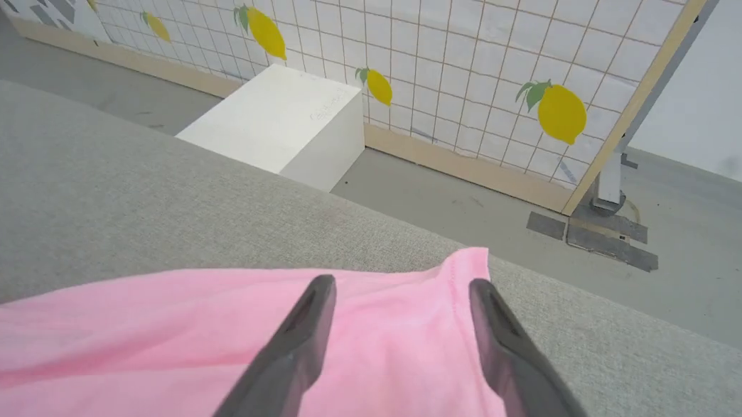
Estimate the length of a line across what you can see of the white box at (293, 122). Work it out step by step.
Physical size ≈ 29.4 cm
Opposite edges: (225, 98), (364, 148)
Apparent size = √((364 − 225)² + (148 − 98)²) = 148 px
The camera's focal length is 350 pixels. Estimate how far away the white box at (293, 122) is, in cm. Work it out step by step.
Depth = focal length × physical size / apparent size = 350 × 29.4 / 148 = 69.5 cm
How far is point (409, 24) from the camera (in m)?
0.57
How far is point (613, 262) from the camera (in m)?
0.67
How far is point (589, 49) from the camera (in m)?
0.48
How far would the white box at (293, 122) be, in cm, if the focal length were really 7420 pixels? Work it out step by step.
Depth = focal length × physical size / apparent size = 7420 × 29.4 / 148 = 1474.0 cm
